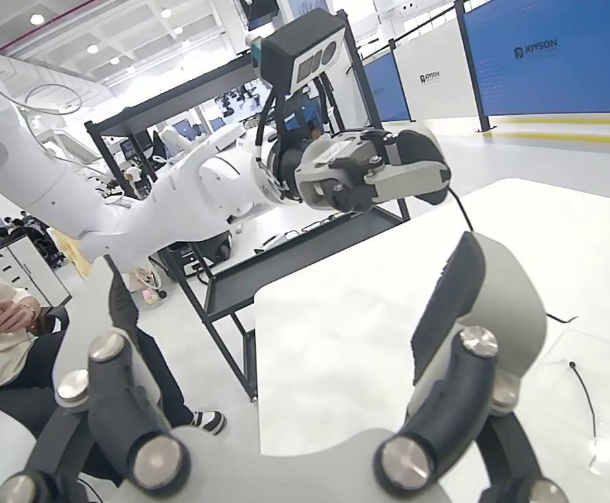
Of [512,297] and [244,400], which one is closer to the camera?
[512,297]

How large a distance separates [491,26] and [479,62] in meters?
0.218

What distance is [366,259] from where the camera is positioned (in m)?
0.600

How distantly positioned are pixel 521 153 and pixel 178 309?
2.138m

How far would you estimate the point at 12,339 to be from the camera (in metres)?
0.789

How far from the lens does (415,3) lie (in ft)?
13.735

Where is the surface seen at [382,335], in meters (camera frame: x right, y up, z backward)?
(0.095, -0.107, -0.439)

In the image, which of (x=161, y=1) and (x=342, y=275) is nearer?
(x=342, y=275)

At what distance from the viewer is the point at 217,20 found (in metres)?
4.441

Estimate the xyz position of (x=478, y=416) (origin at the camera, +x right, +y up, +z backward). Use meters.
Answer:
(0.033, -0.032, -0.067)

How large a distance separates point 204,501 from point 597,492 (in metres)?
0.305

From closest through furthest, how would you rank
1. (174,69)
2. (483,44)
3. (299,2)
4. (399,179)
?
(399,179) → (483,44) → (299,2) → (174,69)

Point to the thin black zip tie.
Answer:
(461, 211)

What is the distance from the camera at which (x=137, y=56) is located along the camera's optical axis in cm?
456.9

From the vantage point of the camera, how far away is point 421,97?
250.2 centimetres

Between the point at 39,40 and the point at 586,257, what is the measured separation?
5.767 meters

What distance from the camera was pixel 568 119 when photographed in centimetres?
172.2

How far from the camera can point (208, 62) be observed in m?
4.667
